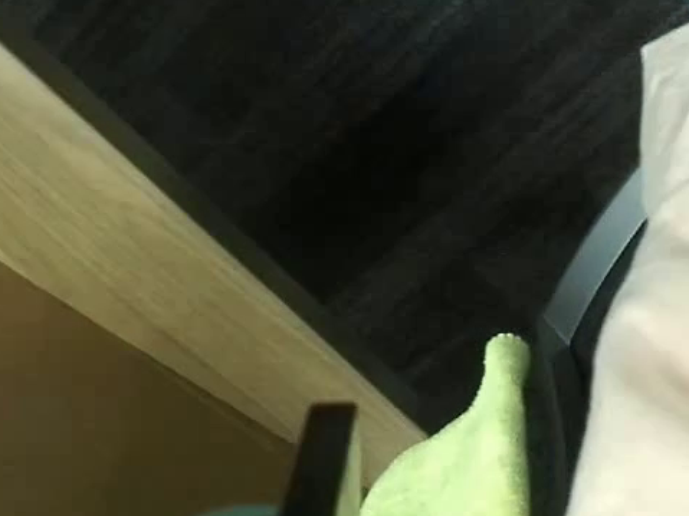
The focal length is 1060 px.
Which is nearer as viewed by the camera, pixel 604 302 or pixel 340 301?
pixel 604 302

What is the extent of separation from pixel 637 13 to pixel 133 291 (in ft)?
2.624

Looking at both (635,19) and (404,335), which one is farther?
(404,335)

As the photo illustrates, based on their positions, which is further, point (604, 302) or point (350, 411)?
point (604, 302)

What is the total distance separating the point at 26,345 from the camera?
61.8 cm

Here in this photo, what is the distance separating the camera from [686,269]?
22.7 cm

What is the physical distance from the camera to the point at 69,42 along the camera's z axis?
142.1cm

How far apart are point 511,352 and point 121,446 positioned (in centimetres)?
29.7

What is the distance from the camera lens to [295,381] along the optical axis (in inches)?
25.53

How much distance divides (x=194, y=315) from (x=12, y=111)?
0.153 meters

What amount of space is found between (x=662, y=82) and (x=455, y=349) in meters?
1.178

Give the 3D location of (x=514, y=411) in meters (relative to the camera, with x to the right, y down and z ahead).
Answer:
(0.058, 0.052, 0.353)

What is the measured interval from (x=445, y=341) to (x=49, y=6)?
2.241 feet

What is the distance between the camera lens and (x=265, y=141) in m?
1.417

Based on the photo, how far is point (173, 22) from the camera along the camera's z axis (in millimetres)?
1370

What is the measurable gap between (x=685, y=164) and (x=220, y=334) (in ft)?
1.356

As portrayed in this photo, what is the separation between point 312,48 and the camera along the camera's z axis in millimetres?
1338

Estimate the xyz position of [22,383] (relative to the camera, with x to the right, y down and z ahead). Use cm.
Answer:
(-17.5, 6.9, 59.7)

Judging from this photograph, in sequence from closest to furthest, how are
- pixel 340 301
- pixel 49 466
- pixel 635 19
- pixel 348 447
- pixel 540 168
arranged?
pixel 348 447, pixel 49 466, pixel 635 19, pixel 540 168, pixel 340 301

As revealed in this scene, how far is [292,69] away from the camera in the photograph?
53.52 inches

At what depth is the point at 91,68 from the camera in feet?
4.685

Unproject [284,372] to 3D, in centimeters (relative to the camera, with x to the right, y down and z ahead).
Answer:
(-3.6, 7.1, 64.8)

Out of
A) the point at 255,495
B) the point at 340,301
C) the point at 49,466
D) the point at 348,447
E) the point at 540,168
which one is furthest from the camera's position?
the point at 340,301
